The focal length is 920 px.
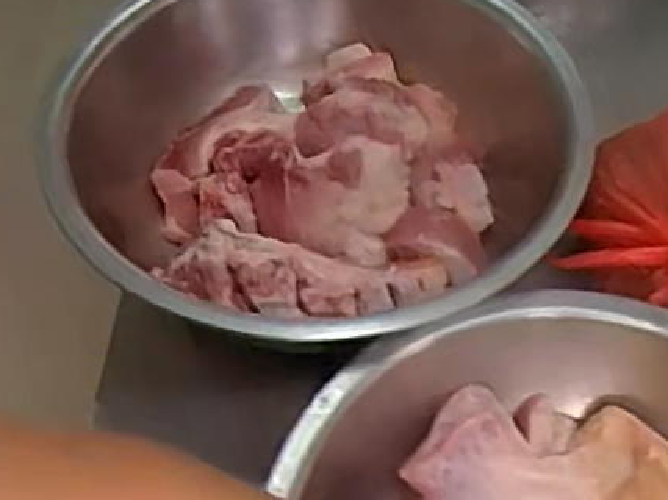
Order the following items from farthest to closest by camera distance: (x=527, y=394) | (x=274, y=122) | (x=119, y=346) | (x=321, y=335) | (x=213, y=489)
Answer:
1. (x=274, y=122)
2. (x=119, y=346)
3. (x=527, y=394)
4. (x=321, y=335)
5. (x=213, y=489)

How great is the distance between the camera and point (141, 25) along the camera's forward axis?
0.846 m

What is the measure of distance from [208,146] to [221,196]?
0.054 meters

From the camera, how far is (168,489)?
0.991 feet

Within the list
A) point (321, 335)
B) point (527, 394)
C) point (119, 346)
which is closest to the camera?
point (321, 335)

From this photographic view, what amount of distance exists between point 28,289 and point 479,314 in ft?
1.845

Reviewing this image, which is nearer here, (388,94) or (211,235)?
(211,235)

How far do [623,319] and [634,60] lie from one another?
2.404 feet

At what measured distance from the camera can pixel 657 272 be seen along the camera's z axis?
67.3 centimetres

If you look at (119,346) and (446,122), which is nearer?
(119,346)

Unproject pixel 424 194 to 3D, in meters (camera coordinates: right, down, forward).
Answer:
(0.078, -0.048, 0.780)

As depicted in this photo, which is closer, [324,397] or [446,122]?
[324,397]

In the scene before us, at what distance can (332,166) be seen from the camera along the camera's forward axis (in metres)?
0.771

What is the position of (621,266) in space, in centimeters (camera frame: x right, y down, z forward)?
(21.7, 1.2, 68.1)

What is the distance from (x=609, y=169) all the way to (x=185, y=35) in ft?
1.322

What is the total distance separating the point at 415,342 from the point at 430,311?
24 millimetres

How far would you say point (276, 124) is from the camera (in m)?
0.832

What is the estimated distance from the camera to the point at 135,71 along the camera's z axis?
35.24 inches

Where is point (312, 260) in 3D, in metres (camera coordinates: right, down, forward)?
(-0.016, 0.008, 0.684)

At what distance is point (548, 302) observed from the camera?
62.6 centimetres

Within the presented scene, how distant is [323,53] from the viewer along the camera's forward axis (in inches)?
35.26

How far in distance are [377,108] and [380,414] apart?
0.282 metres

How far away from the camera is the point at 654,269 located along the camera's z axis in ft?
2.213
